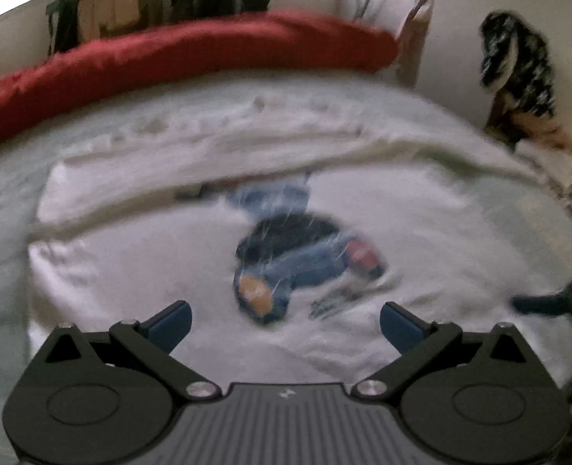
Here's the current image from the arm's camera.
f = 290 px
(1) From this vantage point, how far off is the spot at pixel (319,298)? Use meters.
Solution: I'd say 0.167 meters.
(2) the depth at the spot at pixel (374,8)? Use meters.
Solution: The camera is 1.720 meters from the spot at pixel (374,8).
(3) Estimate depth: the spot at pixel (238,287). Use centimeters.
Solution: Close to 16.9 centimeters.
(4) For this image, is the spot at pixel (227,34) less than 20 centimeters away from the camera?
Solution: No
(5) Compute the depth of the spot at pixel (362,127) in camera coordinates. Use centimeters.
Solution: It's about 35.7 centimeters away.
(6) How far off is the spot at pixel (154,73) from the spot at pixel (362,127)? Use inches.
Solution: ~16.8 inches
